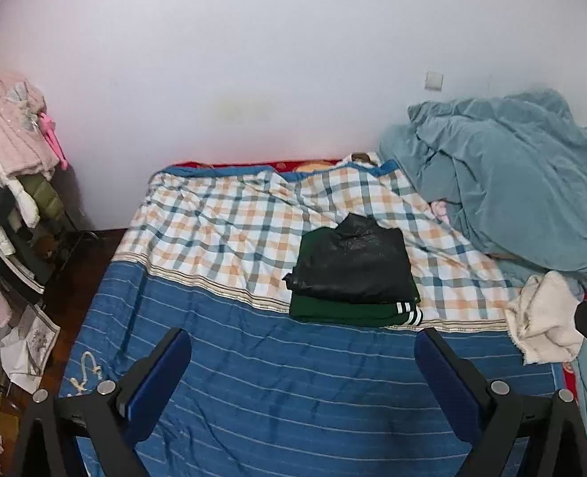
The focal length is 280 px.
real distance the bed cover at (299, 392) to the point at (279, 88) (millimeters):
1085
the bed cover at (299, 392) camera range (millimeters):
560
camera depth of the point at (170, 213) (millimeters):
1020
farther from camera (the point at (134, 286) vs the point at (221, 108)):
point at (221, 108)
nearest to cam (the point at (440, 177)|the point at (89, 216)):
point at (440, 177)
